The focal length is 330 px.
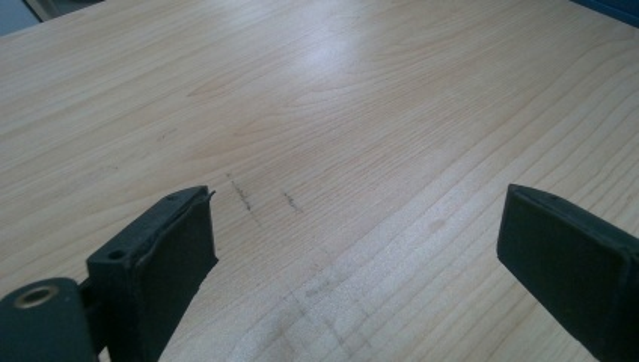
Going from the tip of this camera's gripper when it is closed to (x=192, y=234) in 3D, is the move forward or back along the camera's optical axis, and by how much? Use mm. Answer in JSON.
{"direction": "back", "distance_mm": 31}

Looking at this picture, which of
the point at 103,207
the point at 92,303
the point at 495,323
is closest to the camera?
the point at 92,303

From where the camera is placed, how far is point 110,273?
6.1cm

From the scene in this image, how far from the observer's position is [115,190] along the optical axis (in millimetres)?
189

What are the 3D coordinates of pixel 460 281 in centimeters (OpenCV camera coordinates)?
(6.6, 4.7, 15.3)

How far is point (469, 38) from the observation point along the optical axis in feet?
0.839

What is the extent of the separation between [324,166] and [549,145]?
136 millimetres

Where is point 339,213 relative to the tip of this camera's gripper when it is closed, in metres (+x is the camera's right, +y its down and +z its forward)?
(0.001, 0.010, 0.062)

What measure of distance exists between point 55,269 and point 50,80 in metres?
0.164

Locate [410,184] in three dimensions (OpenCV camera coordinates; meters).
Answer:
(0.051, 0.002, 0.184)

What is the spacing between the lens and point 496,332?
0.140 m

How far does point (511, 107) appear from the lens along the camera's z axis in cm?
21.3

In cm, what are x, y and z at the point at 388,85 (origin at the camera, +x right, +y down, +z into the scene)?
(4.7, -6.7, 22.9)

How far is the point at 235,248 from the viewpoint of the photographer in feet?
0.547

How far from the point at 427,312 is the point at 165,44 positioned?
0.275 meters

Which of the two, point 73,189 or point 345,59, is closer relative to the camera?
point 73,189

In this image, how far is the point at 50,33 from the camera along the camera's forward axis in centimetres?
28.5

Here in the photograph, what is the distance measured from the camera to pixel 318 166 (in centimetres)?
19.3

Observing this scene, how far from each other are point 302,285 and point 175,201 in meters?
0.089

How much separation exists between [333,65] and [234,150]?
3.95 inches

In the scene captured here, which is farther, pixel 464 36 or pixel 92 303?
pixel 464 36

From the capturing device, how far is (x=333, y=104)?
221mm

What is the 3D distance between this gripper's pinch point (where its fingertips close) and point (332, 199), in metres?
0.067

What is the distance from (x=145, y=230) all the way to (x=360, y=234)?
0.378 feet

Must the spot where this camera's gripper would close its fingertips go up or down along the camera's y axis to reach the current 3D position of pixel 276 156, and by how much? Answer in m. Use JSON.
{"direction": "up", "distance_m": 0.023}

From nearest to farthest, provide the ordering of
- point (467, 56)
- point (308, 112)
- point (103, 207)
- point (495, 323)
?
point (495, 323), point (103, 207), point (308, 112), point (467, 56)

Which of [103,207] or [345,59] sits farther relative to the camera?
[345,59]
